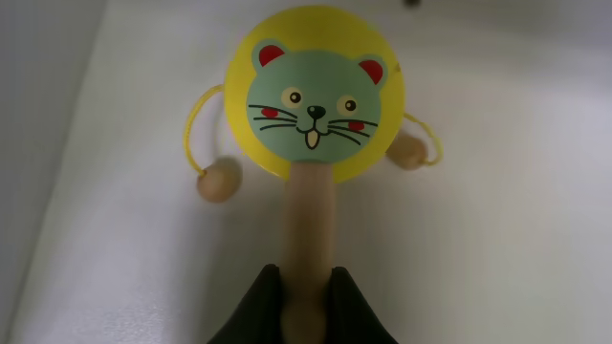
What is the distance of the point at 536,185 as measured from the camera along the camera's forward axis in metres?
0.123

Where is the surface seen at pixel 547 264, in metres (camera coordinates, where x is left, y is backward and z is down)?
(-0.094, -0.121, 0.035)

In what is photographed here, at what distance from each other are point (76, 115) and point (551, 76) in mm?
182

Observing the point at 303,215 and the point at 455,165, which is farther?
the point at 455,165

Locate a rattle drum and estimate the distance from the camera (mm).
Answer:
(316,96), 90 mm

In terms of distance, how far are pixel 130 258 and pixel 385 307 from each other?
9.0cm

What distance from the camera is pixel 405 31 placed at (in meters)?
0.123

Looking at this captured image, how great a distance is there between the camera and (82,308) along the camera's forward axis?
10.1 centimetres

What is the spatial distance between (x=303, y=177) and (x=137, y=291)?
69 mm

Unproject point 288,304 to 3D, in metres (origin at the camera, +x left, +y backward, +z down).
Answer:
(0.004, -0.082, 0.034)

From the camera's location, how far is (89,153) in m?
0.106

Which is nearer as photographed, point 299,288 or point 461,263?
point 299,288

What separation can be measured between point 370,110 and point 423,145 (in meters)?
0.040

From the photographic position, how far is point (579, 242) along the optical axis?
0.123 metres

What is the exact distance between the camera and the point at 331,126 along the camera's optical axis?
0.297 feet

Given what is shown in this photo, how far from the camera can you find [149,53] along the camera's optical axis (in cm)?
11.2

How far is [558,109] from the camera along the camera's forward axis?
12.7cm
